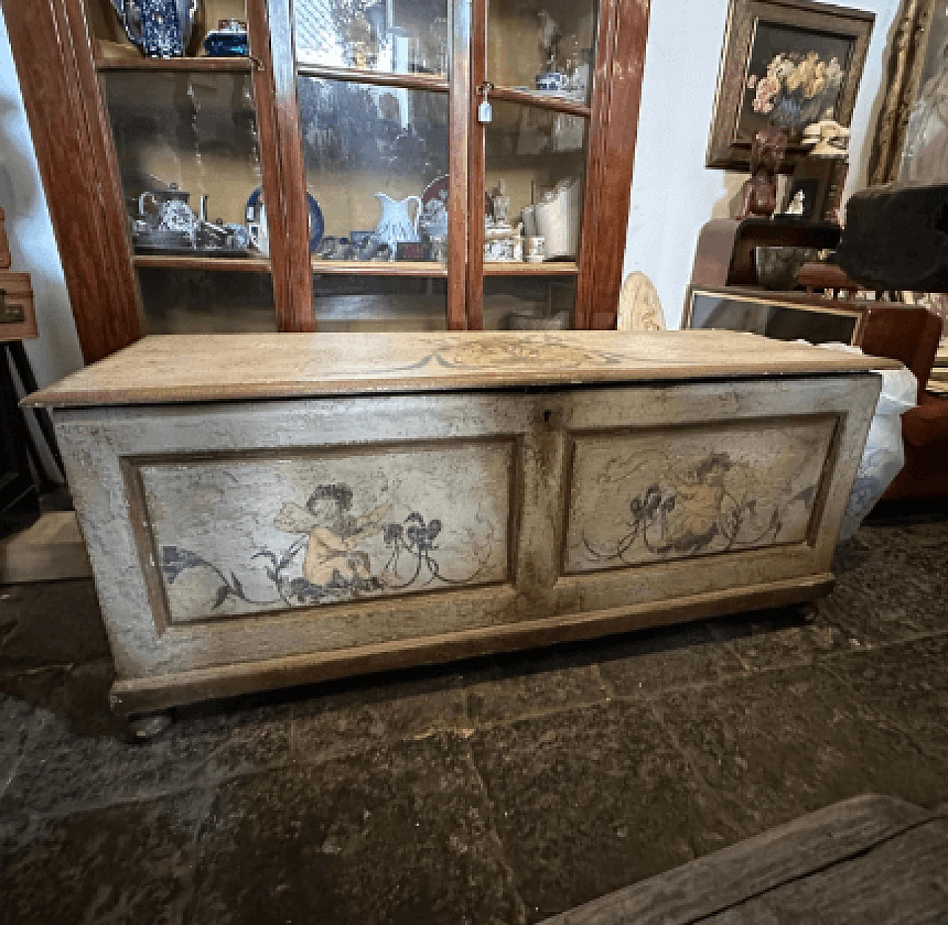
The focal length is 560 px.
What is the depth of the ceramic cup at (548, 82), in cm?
218.0
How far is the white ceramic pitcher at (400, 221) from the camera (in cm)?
217.8
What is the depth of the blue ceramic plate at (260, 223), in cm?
208.4
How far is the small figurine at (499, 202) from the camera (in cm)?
228.5
